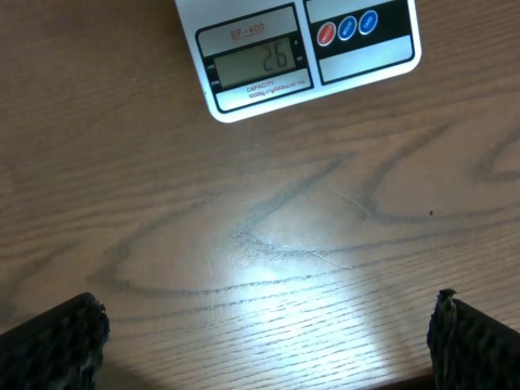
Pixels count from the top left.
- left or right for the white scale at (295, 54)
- Right.
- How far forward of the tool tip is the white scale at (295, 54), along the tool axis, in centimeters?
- 18.1 cm.
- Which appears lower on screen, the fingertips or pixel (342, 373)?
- Pixel (342, 373).
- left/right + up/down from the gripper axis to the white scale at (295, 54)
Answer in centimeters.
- Right 1.7 cm and up 5.4 cm.
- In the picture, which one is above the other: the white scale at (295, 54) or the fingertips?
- The white scale at (295, 54).
